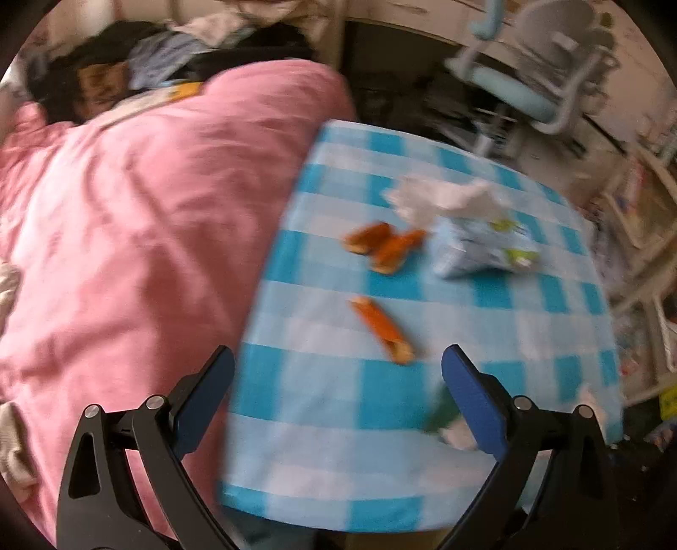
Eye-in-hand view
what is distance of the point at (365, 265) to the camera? 23.7 cm
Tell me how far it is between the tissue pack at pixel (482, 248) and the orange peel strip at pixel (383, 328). 12.3 cm
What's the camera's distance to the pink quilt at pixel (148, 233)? 17.4 cm
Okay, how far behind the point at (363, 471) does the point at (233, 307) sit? 4.5 cm
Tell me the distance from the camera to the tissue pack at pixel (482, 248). 21.6 cm
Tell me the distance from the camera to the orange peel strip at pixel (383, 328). 19.4 cm
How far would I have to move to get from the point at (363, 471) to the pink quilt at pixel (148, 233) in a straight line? 24.8 cm
